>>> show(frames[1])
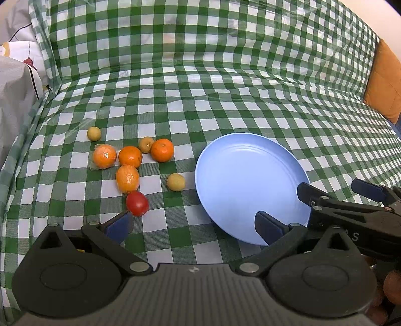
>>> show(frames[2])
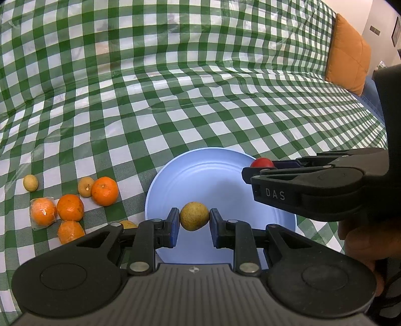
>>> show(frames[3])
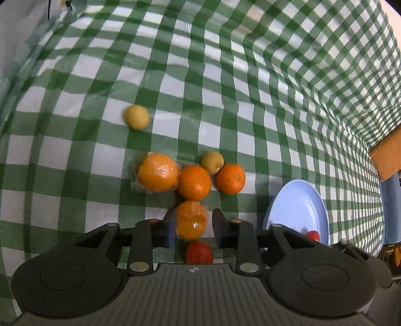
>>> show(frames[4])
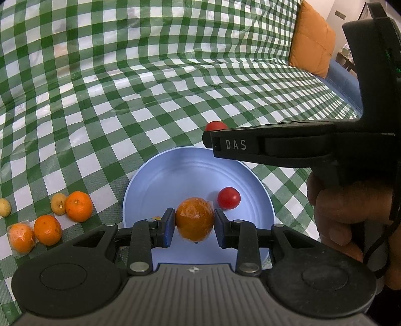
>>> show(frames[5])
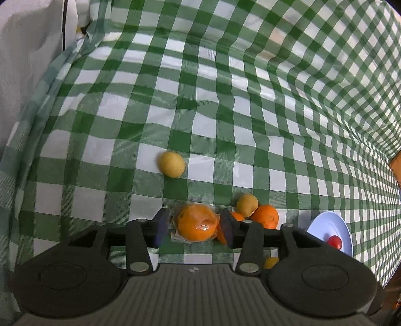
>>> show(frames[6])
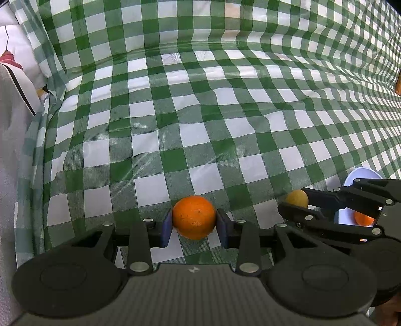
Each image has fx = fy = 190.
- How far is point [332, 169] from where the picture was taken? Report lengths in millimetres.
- 222 millimeters
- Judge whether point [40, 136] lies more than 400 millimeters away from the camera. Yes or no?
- no
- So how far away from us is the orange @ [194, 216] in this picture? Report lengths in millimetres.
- 135 millimeters
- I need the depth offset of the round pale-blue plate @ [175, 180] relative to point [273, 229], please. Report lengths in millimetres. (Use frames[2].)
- 160 millimeters
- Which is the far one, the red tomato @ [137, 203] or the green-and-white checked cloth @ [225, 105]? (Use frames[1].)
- the green-and-white checked cloth
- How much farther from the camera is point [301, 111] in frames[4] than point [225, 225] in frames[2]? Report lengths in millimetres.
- 407 millimeters
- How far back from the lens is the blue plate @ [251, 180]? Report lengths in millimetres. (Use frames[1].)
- 291 millimeters
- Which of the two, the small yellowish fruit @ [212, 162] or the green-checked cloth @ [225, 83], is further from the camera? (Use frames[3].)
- the green-checked cloth
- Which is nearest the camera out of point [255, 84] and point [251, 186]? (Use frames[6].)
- point [251, 186]
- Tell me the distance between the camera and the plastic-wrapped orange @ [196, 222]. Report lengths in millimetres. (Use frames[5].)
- 147 millimeters
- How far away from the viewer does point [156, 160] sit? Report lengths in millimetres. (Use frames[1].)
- 297 millimeters
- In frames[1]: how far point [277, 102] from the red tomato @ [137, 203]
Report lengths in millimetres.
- 420 millimeters
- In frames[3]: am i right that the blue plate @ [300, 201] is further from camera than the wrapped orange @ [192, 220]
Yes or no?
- yes
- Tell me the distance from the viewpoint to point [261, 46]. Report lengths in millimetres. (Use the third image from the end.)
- 636 millimeters
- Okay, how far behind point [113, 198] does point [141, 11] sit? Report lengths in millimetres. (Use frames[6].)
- 38 millimeters
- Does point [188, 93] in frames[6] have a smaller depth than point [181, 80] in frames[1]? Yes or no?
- yes
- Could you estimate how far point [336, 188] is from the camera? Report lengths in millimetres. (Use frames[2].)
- 74 millimeters
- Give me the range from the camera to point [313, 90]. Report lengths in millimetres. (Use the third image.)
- 450 millimeters
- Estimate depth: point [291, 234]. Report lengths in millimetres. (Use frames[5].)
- 79 millimeters
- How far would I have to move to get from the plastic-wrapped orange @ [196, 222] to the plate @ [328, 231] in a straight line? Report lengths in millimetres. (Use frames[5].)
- 272 millimeters
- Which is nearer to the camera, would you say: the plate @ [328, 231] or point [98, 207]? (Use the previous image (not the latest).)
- point [98, 207]
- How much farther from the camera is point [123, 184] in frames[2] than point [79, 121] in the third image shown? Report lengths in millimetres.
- 83 millimeters
